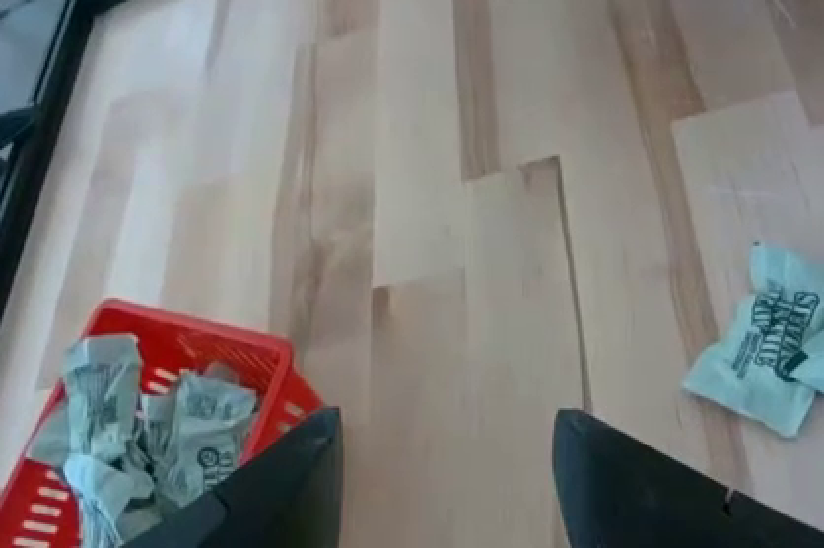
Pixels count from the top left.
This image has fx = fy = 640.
In this image, the red basket seen at (34, 527) sits on the gripper's left.
In the camera picture, the vertical way to aim at the red basket seen at (34, 527) is down.
The fingertips would draw even with the red basket seen at (34, 527) after a forward move of 11.7 centimeters.
